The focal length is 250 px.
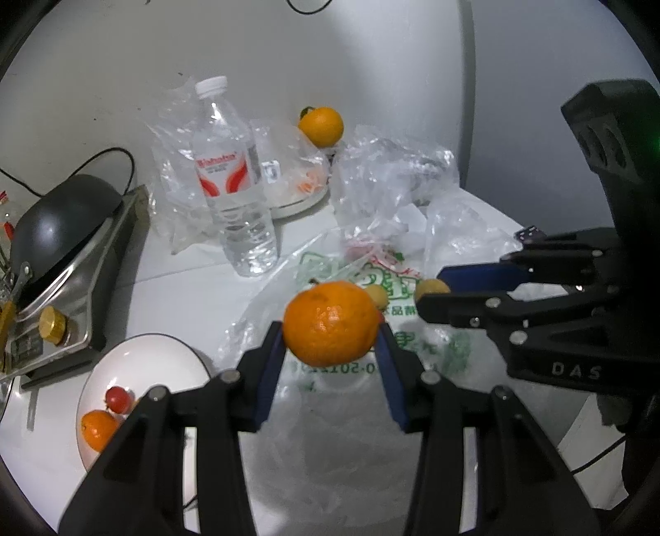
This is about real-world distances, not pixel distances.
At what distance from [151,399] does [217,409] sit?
2.5 cm

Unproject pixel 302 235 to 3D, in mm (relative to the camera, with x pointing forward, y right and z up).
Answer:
(359, -36, 45)

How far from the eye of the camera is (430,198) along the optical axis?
0.886ft

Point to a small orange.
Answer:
(98, 429)

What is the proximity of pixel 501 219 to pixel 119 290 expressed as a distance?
0.638 m

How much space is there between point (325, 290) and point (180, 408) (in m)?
0.074

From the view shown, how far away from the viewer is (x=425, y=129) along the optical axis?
0.668 m

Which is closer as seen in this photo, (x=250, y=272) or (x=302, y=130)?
(x=250, y=272)

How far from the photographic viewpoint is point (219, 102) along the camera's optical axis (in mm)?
188

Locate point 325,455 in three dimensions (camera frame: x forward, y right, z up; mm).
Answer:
(143, -2, -135)

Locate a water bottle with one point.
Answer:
[233,177]

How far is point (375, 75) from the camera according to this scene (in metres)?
0.516

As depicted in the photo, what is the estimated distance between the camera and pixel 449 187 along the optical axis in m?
0.263

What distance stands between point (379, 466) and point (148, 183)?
65.9 cm

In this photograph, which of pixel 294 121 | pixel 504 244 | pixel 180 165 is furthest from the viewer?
pixel 294 121

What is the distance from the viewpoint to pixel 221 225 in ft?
0.818

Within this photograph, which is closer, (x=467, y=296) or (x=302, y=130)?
(x=467, y=296)

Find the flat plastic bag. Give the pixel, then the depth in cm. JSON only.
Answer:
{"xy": [351, 412], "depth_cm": 17.0}

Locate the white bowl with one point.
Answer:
(103, 371)

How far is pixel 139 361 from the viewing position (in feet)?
0.614

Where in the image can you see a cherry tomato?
(118, 399)

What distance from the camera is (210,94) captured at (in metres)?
0.177

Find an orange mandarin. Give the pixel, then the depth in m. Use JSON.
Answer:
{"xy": [330, 324], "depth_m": 0.098}
